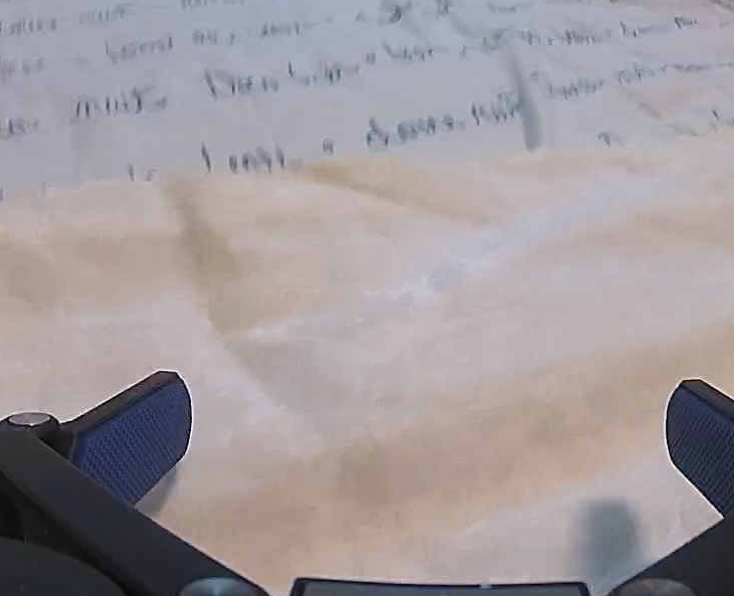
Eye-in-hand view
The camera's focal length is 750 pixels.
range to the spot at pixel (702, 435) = 12 cm.
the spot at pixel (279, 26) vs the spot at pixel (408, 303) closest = The spot at pixel (408, 303).
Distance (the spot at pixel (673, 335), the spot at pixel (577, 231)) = 5 cm.
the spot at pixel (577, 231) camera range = 25 cm.
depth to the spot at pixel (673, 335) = 21 cm.
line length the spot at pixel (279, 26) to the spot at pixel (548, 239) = 24 cm.
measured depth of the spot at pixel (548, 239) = 24 cm.
